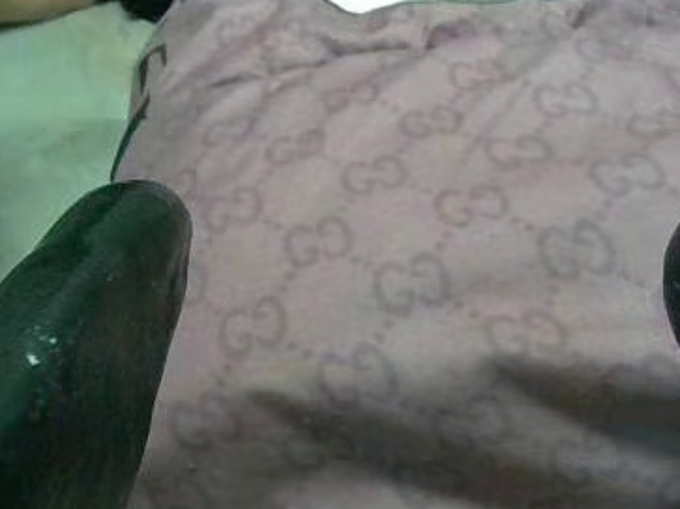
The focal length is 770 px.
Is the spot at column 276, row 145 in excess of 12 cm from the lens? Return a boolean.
true
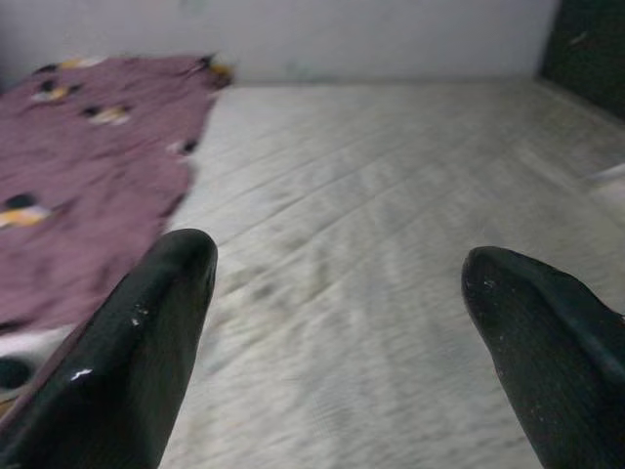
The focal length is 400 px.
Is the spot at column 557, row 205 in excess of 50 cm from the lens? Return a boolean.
true
